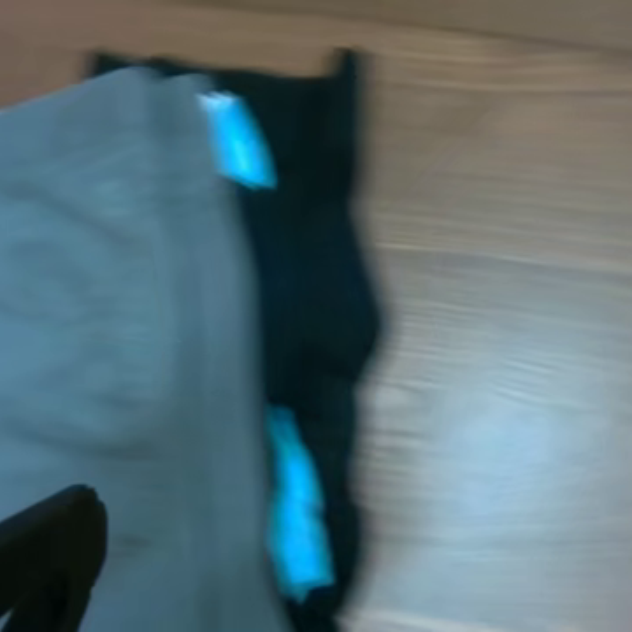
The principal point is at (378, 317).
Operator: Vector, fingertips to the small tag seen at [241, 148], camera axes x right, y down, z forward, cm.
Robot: -8.2, -13.6, 25.0
